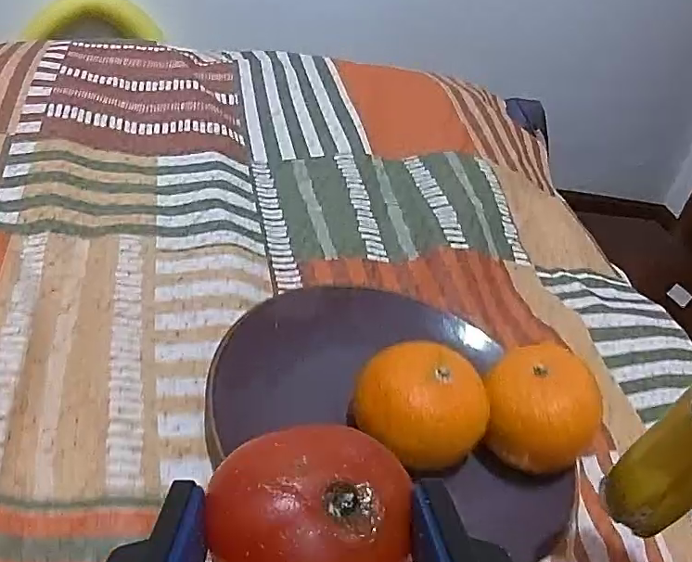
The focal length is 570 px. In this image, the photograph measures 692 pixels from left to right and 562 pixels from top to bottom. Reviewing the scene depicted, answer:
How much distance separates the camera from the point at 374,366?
260 millimetres

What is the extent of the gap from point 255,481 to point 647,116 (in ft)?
6.818

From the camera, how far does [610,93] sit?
1658 millimetres

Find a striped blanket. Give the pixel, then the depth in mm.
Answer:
(32, 310), 277 mm

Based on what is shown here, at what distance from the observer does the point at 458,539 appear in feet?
0.300

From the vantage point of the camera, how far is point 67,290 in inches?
11.79

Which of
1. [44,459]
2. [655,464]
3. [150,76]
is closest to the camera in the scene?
[655,464]

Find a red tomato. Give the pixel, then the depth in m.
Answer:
(306,528), 0.100 m

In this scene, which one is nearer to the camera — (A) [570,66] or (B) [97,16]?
(B) [97,16]

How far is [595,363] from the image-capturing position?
0.364 m

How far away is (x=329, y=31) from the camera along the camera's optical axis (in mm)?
1292

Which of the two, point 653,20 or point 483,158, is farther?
point 653,20

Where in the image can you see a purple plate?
(301, 356)

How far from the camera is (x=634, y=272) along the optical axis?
68.53 inches

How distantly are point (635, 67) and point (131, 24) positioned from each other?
4.905 ft

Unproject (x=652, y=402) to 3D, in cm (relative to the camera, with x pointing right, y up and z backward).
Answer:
(21.3, -7.8, -34.7)

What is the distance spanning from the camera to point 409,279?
1.292 ft

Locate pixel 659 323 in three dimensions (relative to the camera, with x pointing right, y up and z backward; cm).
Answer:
(26.3, -2.8, -42.5)

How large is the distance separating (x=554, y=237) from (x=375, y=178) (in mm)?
175

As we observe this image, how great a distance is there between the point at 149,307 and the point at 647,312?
1.267 ft
